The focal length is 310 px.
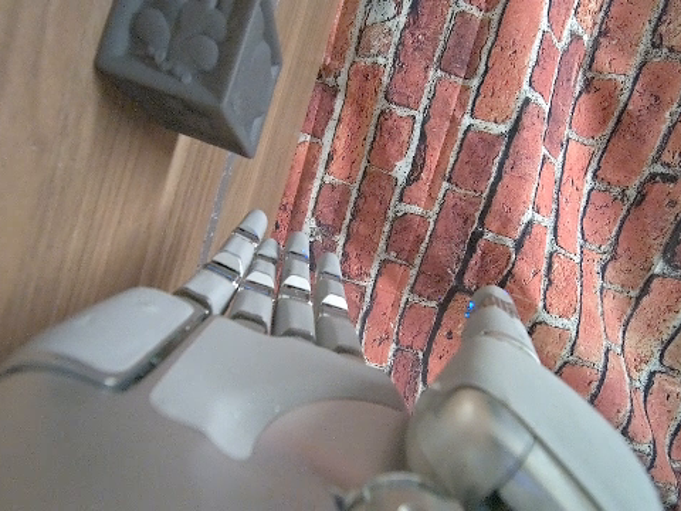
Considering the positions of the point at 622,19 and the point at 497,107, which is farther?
the point at 622,19

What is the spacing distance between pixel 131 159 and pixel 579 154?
26.55 inches

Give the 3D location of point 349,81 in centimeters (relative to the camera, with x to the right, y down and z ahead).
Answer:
(1.3, -26.6, 53.5)

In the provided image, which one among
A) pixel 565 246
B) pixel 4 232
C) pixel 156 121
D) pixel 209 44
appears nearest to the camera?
pixel 4 232

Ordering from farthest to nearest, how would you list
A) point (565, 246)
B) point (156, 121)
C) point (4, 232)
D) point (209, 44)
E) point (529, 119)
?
point (565, 246)
point (529, 119)
point (156, 121)
point (209, 44)
point (4, 232)

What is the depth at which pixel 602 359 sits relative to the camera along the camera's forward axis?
1.795 ft

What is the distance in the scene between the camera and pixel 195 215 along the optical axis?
0.24 metres

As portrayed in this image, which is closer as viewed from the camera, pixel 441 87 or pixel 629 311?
pixel 441 87

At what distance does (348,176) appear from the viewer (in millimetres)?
562

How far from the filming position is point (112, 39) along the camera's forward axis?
121mm

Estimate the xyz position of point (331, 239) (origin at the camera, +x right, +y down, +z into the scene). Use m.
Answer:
(-0.019, -0.027, 0.585)

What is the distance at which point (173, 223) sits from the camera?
212 mm

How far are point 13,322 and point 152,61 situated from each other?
0.11m

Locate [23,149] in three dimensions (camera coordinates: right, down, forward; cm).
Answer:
(-10.8, -3.3, 10.2)

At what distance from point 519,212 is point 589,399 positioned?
1.052ft

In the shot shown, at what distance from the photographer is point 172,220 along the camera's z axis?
20.9 centimetres

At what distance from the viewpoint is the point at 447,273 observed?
553mm

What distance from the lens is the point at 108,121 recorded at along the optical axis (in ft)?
0.44

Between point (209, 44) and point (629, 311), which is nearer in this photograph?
point (209, 44)

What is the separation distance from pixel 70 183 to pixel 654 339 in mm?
826

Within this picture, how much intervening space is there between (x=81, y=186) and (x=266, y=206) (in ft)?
1.05

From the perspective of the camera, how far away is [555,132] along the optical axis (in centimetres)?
54.4

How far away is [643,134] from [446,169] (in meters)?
0.32
